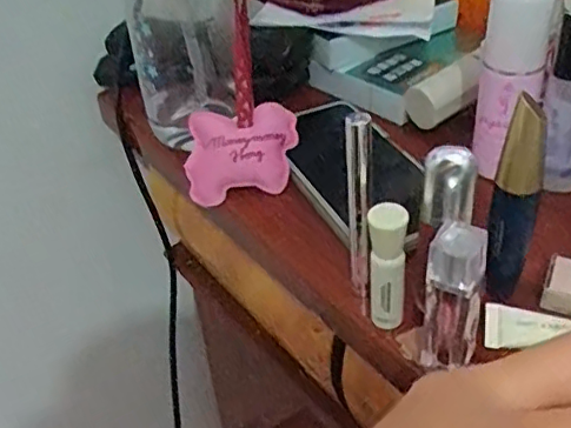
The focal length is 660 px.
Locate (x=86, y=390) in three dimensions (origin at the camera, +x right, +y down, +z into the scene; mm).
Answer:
(-234, 208, 789)

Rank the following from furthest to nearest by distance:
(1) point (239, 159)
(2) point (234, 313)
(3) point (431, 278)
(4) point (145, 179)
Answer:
1. (2) point (234, 313)
2. (4) point (145, 179)
3. (1) point (239, 159)
4. (3) point (431, 278)

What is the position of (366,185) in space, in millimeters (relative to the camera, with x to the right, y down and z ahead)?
(40, -14, 327)

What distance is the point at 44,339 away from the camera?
739 millimetres

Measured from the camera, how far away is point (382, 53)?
1.726 feet

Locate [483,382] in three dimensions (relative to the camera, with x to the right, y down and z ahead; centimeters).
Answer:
(4.5, 3.9, 15.1)

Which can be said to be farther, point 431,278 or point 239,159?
point 239,159

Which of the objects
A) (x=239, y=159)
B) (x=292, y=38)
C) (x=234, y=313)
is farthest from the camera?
(x=234, y=313)

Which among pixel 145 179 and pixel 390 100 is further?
pixel 145 179

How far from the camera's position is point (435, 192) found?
307mm

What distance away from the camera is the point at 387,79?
0.51 meters

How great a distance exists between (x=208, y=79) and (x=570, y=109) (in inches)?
9.77

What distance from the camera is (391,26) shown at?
517 mm

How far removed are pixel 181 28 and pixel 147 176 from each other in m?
0.16

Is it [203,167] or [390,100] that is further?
[390,100]

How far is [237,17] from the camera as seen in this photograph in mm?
447

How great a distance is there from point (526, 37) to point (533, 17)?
12mm

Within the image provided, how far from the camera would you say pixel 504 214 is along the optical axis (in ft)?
1.08

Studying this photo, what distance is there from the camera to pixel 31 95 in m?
0.52

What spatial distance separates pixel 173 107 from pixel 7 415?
472 mm

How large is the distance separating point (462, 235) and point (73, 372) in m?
0.61

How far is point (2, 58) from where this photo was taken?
1.453ft
